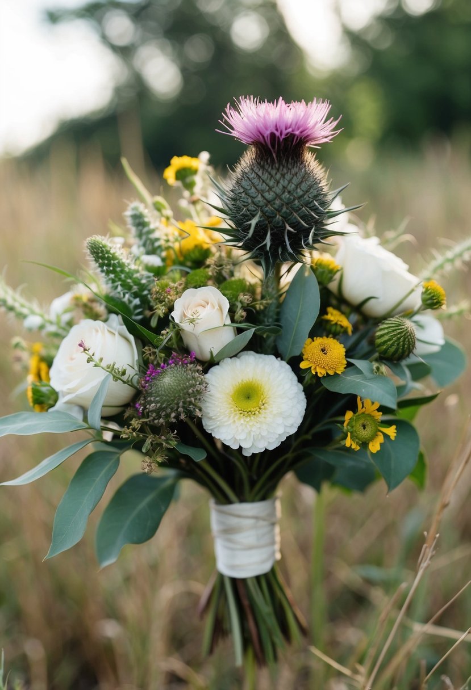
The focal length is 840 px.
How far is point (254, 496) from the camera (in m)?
0.463
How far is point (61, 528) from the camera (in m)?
0.382
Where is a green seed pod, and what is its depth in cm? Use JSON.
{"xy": [395, 338], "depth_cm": 39.2}
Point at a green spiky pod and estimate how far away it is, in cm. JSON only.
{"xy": [278, 204], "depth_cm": 38.5}
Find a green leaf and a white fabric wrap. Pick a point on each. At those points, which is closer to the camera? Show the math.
Green leaf: at (82, 499), depth ≈ 38.9 cm
White fabric wrap: at (246, 537), depth ≈ 46.7 cm
Compare the depths: 38.9 < 46.7
Closer to the camera: green leaf
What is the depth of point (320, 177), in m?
0.395
